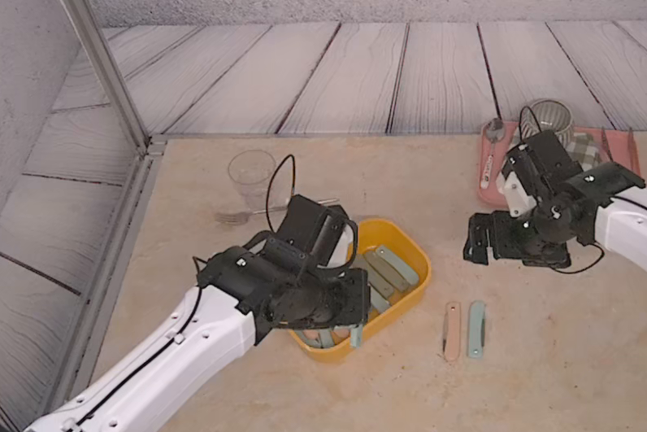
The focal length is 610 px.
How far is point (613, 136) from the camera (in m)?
1.212
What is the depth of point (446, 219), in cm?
111.2
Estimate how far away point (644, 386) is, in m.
0.905
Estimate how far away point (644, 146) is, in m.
1.221
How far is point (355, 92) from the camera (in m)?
1.192
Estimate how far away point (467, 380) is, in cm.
91.2
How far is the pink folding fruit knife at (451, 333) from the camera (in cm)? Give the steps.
True size ≈ 9.7 cm
Edges: (451, 302), (451, 364)
Size in pixels = 364 - 302 = 62 px
Distance = focal length · true size / size in pixels = 610 · 9.7 / 62 = 95.4 cm
